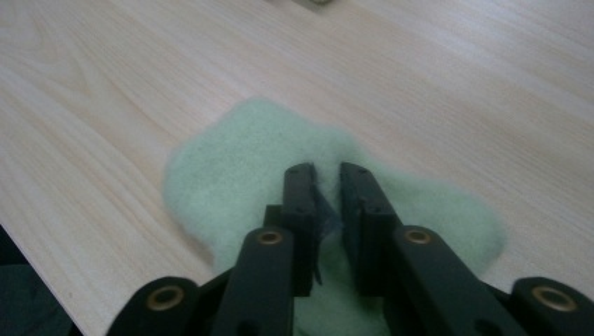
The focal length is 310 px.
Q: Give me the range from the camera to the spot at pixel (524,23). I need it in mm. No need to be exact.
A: Depth: 153 mm.
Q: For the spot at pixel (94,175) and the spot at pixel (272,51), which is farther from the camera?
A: The spot at pixel (272,51), I'd say.
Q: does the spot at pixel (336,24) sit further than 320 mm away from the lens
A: no
